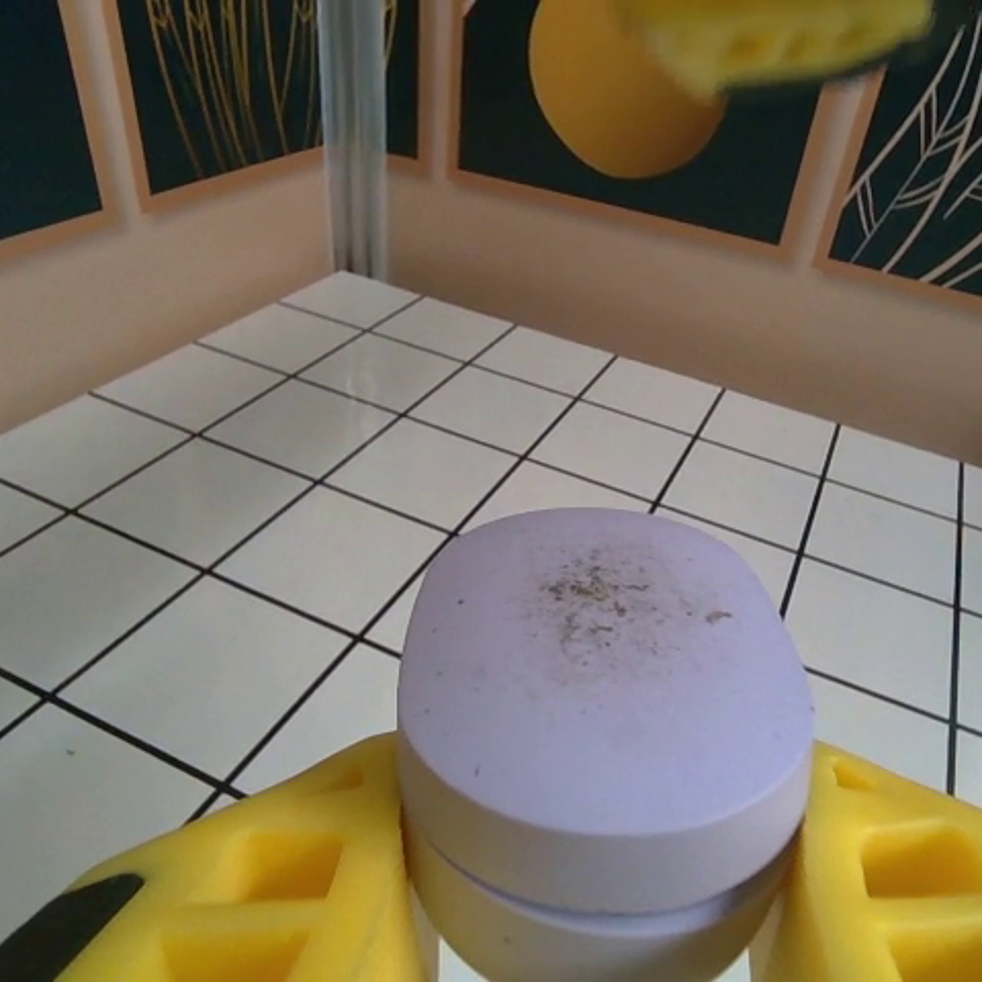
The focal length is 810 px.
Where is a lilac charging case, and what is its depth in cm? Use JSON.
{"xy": [606, 704], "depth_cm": 6.9}
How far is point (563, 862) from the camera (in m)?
0.061
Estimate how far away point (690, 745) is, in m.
0.065
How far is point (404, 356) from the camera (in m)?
0.673
